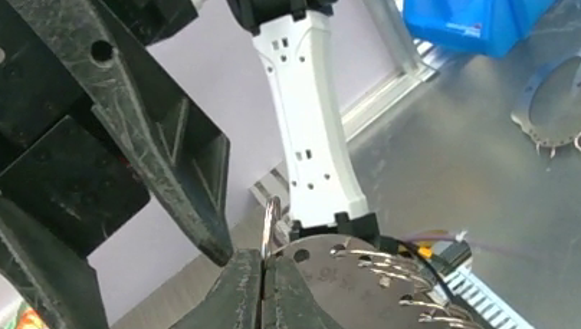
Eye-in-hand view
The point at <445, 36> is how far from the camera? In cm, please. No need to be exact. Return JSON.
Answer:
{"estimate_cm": 86}
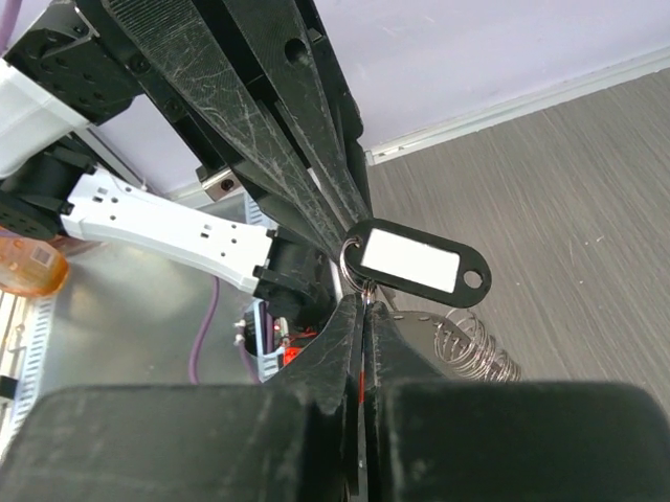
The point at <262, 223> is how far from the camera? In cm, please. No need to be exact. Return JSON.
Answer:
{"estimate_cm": 72}
